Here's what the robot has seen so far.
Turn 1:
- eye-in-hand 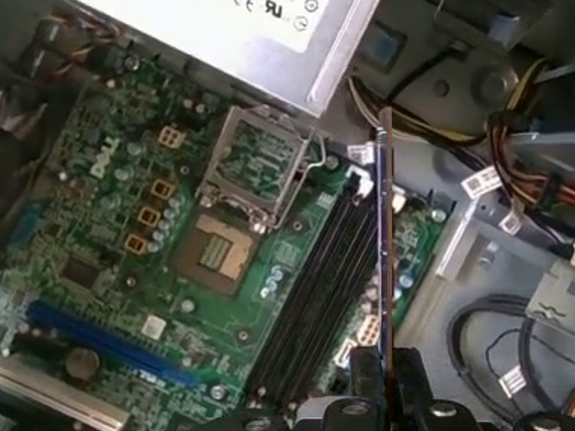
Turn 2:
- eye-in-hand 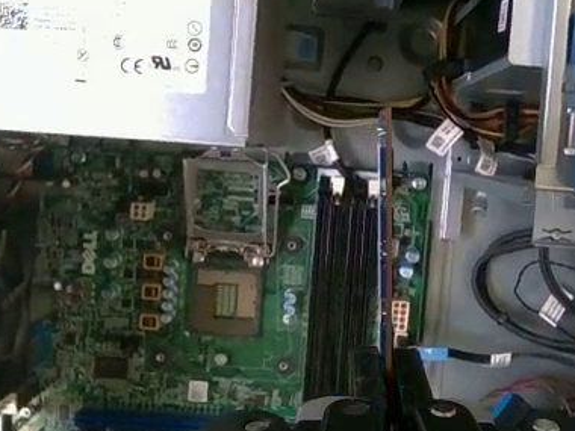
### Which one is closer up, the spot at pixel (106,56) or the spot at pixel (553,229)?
The spot at pixel (106,56).

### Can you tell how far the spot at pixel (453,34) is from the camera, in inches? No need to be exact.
12 in.

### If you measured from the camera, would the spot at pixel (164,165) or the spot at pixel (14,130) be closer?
The spot at pixel (14,130).

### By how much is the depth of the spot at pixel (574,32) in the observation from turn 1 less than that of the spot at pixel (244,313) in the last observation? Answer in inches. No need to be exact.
5 in.

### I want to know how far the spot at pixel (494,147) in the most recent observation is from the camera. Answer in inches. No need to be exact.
13 in.

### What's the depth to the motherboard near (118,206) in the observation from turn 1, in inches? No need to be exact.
14 in.

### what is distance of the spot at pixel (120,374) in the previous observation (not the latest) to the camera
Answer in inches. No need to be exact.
15 in.

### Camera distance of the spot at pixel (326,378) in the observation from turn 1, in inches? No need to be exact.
15 in.

